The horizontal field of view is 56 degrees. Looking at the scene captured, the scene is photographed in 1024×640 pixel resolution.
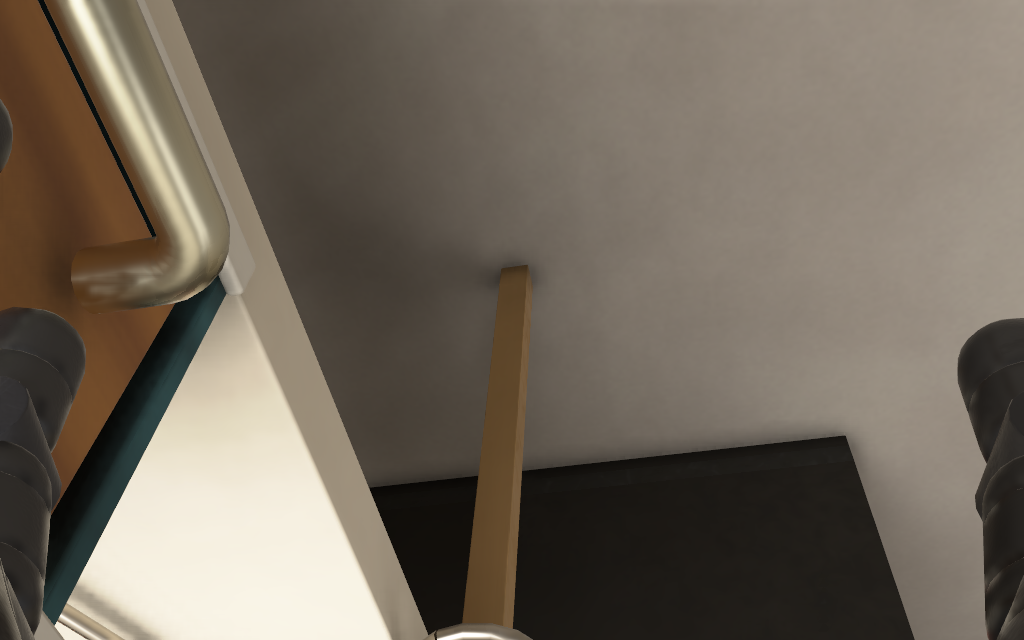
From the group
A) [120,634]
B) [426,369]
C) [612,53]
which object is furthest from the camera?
[426,369]

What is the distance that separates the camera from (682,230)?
3.936ft

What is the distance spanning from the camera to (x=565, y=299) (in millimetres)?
1270

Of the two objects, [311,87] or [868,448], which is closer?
[311,87]

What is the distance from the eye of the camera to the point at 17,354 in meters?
0.134

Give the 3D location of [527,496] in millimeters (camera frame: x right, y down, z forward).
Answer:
(23, 260, 1411)

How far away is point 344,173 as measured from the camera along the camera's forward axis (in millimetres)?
1177

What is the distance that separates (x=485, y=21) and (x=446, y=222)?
0.859 feet

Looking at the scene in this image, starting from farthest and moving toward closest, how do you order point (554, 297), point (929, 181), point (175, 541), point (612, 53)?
point (554, 297) → point (929, 181) → point (612, 53) → point (175, 541)

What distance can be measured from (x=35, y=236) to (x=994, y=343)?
19.9 centimetres

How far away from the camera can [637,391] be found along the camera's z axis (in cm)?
135.6

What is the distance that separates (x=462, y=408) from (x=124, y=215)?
1.143 m

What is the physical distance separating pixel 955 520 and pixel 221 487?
4.498 feet

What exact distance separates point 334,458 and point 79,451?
6.97 inches

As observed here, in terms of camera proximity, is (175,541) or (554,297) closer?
(175,541)

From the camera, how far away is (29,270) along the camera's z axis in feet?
0.712

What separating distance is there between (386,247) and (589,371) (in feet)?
1.092

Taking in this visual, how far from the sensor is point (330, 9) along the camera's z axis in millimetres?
1059

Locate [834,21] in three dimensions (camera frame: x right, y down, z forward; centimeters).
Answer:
(34.9, -32.3, 103.9)

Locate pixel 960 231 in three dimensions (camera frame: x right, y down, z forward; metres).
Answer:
(0.552, -0.109, 1.181)

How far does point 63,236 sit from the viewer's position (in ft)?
0.759

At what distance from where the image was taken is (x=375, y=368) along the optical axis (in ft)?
4.448
